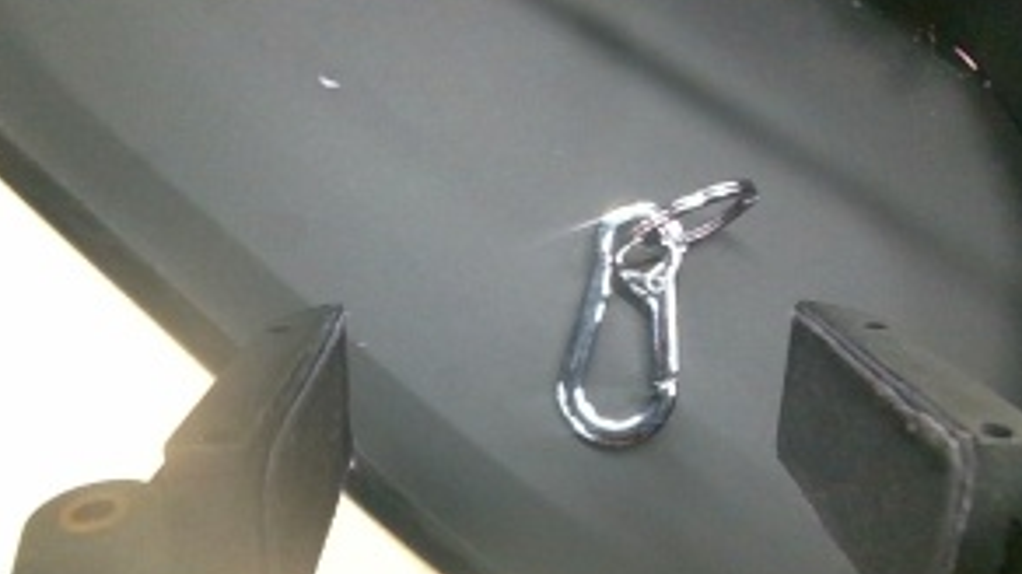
the carabiner at pixel [645, 278] z distance from camera (mm) = 159
the carabiner at pixel [645, 278] width estimate (mm) = 20
longest extent of the carabiner at pixel [645, 278] (mm) = 51
